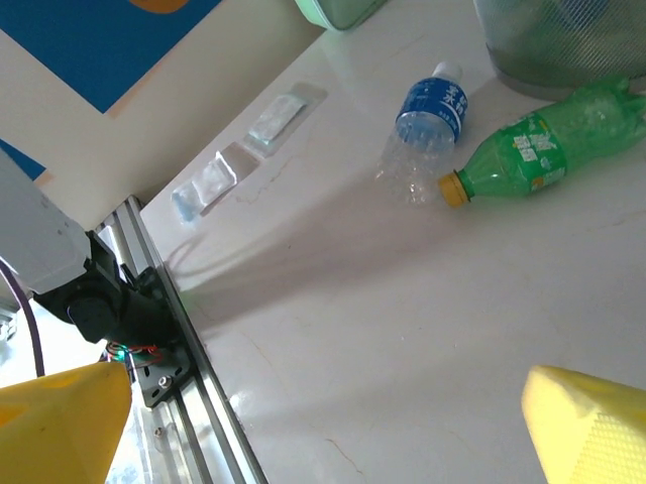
Q: In a mirrored copy of this image, which would be further left, the blue-capped bottle at pixel (x=416, y=156) or the green bottle at pixel (x=530, y=153)?
Options: the green bottle | the blue-capped bottle
A: the green bottle
Q: If this photo were flipped horizontally, left to right, would the blue-capped bottle at pixel (x=416, y=156) be on the left or right side of the green bottle at pixel (x=530, y=153)?
Options: left | right
A: right
